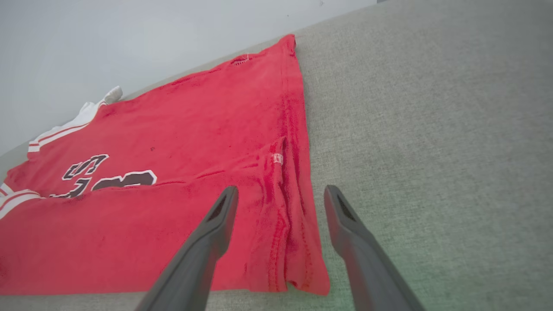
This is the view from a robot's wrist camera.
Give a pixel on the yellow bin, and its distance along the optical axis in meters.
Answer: I can't find the yellow bin in this picture.
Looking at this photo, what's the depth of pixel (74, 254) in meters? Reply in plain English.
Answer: 0.172 m from the camera.
